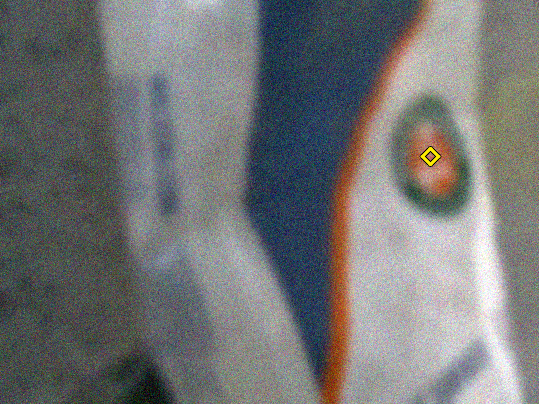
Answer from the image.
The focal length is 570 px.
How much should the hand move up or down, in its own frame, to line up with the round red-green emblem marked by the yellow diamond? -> I'd say 2.4 centimetres up.
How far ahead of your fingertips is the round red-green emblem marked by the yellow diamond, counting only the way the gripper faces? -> Approximately 3.3 centimetres.
